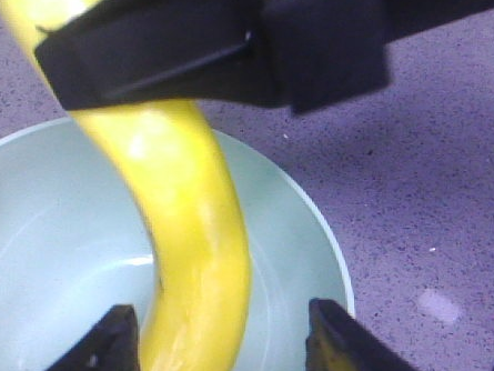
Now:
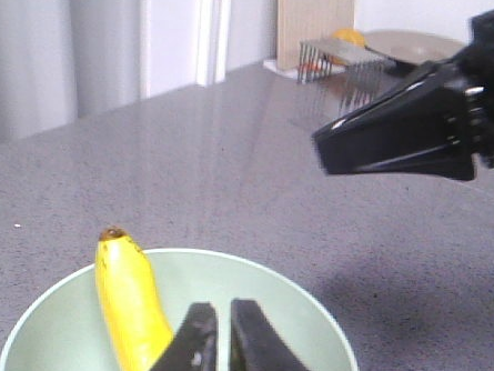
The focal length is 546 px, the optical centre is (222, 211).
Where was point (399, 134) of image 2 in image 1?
moved
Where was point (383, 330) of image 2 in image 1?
[375, 197]
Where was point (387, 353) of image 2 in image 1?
[377, 227]
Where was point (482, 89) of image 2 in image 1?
moved
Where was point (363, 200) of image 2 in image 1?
hidden
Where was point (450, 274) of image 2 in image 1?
[458, 125]
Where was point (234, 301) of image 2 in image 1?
moved
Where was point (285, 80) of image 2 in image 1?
out of view
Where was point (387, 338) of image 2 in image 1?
[379, 207]
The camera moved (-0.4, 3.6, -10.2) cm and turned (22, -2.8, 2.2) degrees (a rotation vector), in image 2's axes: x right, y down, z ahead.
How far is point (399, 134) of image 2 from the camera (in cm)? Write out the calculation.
Same point in image 1: it moved, so can't triangulate
Estimated depth ≈ 27.4 cm
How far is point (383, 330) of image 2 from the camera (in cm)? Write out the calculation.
Same point in image 1: (375, 197)
Lens distortion: small
With the camera's turn undone = (375, 197) rotated by (-22, 2.8, -2.2) degrees = (419, 410)
Parallax in y = 410 − 330 = 80 px
Pixels from centre = 410 − 211 = 199 px
Depth = (focal length × move down − pixels from centre × move ahead) / parallax = (546 × 3.6 − 199 × (-10.2)) / 80 = (1965.6 − (-2029.8)) / 80 = 3995.4 / 80 = 49.9 cm
